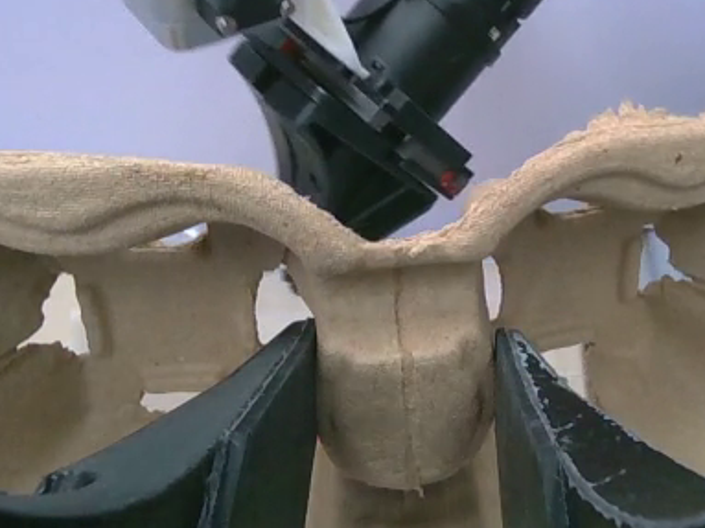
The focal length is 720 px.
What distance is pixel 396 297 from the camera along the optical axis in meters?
0.131

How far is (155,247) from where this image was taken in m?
0.164

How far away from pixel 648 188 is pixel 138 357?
0.119m

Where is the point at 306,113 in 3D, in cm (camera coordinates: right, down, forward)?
(-1.6, -5.3, 25.2)

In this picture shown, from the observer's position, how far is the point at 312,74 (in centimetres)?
25.0

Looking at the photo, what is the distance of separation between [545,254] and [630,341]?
3.9 cm

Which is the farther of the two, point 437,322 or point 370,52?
point 370,52

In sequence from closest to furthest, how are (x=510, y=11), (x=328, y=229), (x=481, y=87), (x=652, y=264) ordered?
(x=328, y=229)
(x=652, y=264)
(x=510, y=11)
(x=481, y=87)

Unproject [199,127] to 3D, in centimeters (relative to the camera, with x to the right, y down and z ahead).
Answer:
(-15.7, -14.2, 76.6)

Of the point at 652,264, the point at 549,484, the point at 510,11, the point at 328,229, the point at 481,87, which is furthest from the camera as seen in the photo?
the point at 481,87

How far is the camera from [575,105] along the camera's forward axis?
672 millimetres

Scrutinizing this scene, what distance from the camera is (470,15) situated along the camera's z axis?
26.1cm

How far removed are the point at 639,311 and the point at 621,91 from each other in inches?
20.98

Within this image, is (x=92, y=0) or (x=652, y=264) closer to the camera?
(x=652, y=264)

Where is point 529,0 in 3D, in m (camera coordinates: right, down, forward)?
(0.068, -0.102, 0.266)

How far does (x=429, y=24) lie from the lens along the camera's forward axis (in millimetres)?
262

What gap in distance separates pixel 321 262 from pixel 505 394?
3.7 cm

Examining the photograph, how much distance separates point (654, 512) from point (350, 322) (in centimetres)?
7.6

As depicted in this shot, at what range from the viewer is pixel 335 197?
0.968 ft

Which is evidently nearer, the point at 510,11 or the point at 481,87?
the point at 510,11

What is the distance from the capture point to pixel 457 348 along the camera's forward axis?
13.0 cm

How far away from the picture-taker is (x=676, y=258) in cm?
17.3

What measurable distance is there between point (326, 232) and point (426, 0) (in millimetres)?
171
